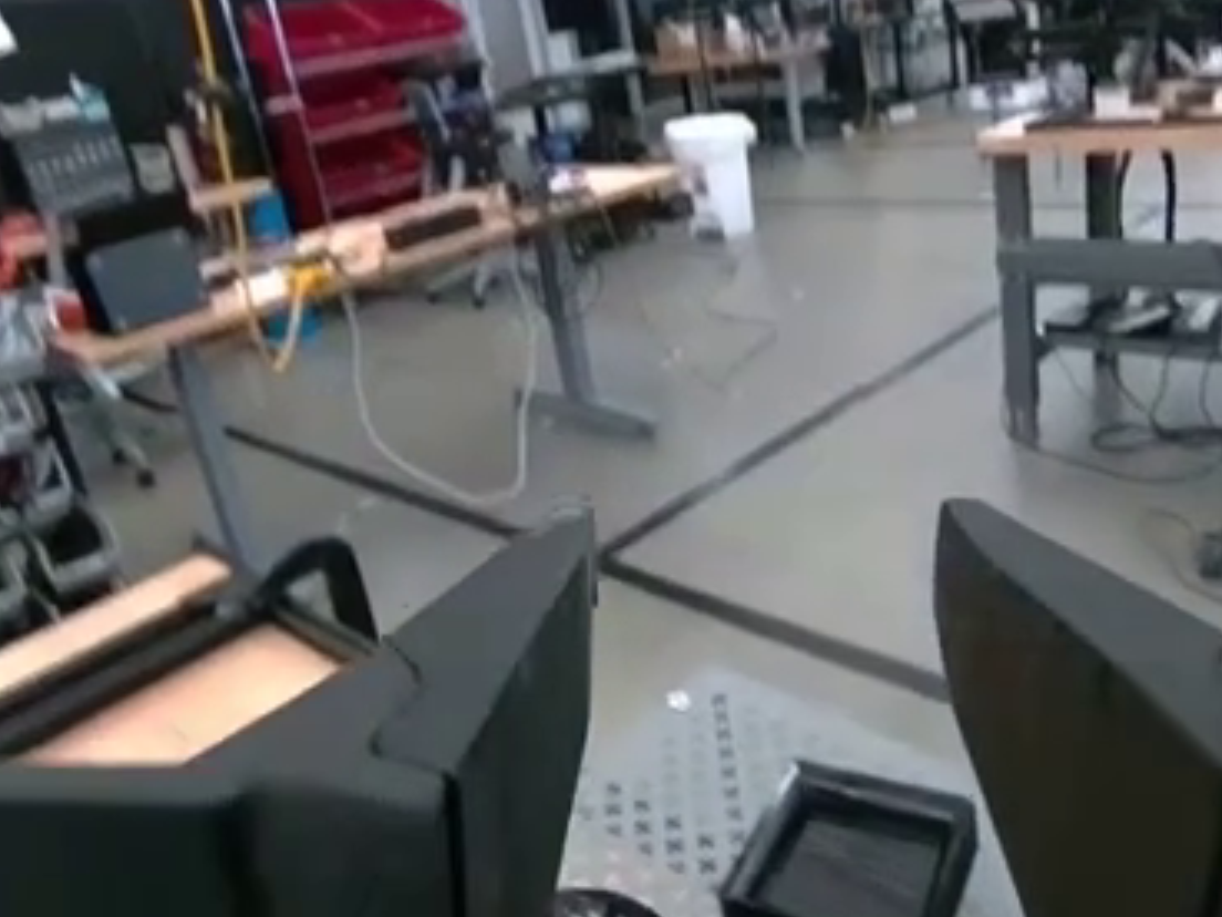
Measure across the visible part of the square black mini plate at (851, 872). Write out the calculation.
True span ≈ 6.6 cm
Opposite edges: (745, 847), (962, 897)
Apparent span = √((962 − 745)² + (897 − 847)²) = 223 px
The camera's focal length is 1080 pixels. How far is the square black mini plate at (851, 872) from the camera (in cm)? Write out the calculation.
Distance from the camera = focal length × true span ÷ apparent span = 1080 × 6.6 ÷ 223 = 32.0 cm
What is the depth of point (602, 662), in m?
2.226
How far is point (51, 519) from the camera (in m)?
2.219
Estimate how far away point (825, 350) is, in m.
3.744
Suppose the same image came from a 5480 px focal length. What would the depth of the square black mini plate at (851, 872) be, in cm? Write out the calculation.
Distance from the camera = focal length × true span ÷ apparent span = 5480 × 6.6 ÷ 223 = 162.2 cm
